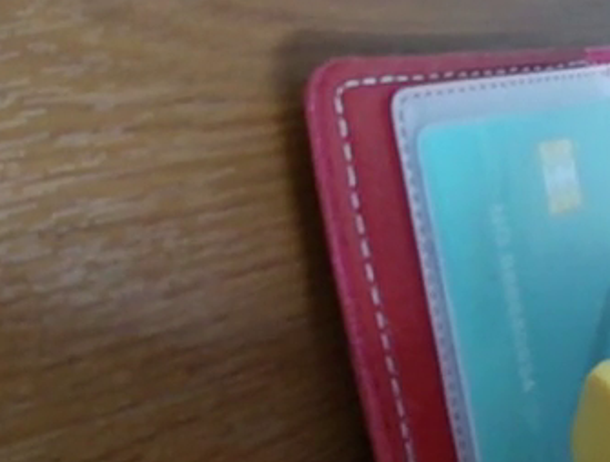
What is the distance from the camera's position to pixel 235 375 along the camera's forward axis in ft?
0.297

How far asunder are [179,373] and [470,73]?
5.7cm

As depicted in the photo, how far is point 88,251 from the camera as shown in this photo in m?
0.082

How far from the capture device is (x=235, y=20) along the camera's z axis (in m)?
0.092

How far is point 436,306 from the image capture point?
0.099 meters

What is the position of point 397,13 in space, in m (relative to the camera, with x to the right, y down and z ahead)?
(0.013, -0.030, 0.105)

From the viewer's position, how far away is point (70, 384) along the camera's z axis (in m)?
0.080

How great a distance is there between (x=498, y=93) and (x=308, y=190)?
33 mm

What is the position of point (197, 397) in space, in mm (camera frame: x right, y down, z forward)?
(-13, 19, 88)

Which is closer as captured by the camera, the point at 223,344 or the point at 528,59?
the point at 223,344

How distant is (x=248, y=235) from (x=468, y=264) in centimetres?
3.1

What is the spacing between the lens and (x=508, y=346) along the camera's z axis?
4.12 inches

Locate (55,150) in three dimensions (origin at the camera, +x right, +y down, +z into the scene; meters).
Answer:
(-0.027, -0.008, 0.080)

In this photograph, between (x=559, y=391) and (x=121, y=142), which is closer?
(x=121, y=142)

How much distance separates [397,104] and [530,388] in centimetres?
4.5

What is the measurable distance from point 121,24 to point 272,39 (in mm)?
20

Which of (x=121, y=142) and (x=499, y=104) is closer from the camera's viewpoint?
(x=121, y=142)

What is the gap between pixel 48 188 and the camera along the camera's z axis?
80 mm

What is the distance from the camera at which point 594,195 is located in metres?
0.116

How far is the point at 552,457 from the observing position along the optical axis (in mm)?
108
